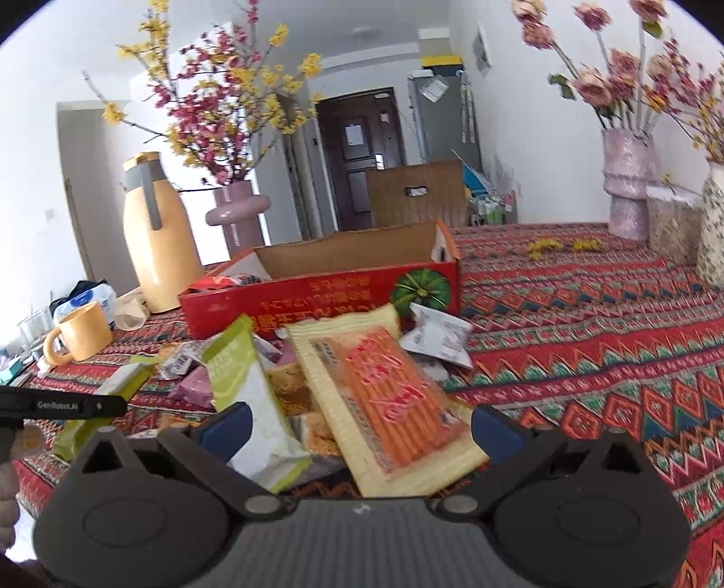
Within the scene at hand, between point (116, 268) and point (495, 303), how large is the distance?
4.38 m

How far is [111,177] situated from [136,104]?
0.89 meters

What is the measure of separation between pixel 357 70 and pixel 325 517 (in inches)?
203.08

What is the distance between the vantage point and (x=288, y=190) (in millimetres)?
3397

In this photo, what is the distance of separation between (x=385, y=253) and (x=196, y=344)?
0.32 meters

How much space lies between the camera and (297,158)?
3.71 m

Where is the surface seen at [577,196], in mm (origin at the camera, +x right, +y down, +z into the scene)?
(816, -495, 1027)

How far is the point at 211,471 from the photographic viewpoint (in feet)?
0.21

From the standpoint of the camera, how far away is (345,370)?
0.759ft

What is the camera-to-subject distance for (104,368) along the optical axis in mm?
387

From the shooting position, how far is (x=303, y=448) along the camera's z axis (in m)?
0.17

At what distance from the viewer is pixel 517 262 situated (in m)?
0.48

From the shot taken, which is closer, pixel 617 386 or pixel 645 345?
pixel 617 386

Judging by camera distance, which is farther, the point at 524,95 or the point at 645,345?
the point at 524,95

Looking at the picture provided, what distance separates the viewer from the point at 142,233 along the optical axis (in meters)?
0.50

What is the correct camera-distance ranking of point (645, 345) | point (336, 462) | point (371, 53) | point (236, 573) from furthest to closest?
1. point (371, 53)
2. point (645, 345)
3. point (336, 462)
4. point (236, 573)

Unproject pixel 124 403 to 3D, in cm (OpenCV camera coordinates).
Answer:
(-18.6, 6.0, 20.9)

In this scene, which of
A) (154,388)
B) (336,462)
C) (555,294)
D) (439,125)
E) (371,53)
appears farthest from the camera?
(371,53)

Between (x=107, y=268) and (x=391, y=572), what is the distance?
4657mm

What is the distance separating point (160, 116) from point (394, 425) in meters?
3.83

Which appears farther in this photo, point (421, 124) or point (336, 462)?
point (421, 124)

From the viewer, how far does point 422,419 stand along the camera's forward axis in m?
0.19

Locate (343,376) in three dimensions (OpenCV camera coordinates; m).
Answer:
(-0.014, 0.034, 0.225)
